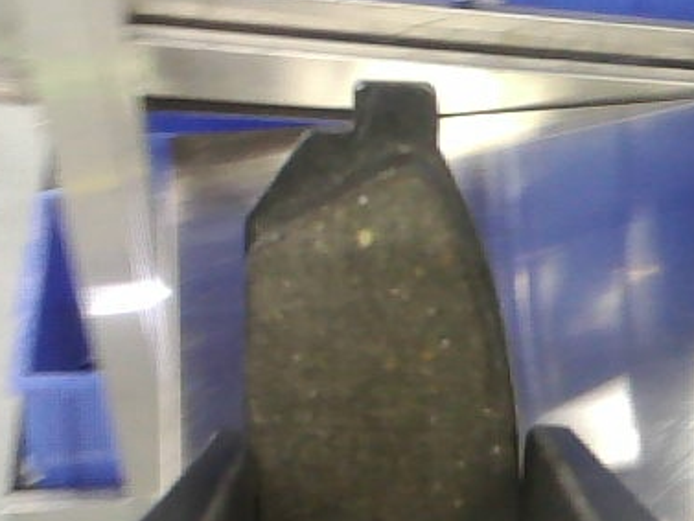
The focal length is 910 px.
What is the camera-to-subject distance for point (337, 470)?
0.360 feet

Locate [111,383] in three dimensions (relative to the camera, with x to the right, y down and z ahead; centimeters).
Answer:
(-19.6, 10.3, 77.0)

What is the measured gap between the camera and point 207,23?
0.653 m

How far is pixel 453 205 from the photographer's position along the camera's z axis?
111 millimetres

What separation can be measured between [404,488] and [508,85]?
0.601 m

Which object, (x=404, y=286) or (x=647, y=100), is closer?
(x=404, y=286)

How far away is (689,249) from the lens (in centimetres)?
54.3

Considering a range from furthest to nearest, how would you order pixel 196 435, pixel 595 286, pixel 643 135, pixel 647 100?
pixel 647 100, pixel 643 135, pixel 595 286, pixel 196 435

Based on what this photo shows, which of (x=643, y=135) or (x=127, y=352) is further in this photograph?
(x=127, y=352)

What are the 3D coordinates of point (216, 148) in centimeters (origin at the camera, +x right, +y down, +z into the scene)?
(-8.9, -7.7, 62.6)

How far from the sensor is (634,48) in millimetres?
731

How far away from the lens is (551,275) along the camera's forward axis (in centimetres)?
51.6

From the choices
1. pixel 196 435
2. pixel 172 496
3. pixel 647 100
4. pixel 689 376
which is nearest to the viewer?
pixel 172 496

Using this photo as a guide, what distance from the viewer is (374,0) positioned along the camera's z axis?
66.3cm

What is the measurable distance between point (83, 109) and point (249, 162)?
117 millimetres

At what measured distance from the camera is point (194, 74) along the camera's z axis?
629 mm

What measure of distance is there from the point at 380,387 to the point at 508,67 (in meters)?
0.605

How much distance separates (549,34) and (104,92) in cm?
34.0

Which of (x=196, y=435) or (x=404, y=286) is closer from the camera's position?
(x=404, y=286)

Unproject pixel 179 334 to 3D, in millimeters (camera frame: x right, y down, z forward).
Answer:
(-86, 38, 473)

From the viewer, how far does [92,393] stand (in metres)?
0.813

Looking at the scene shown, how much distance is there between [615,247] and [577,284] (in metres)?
0.051
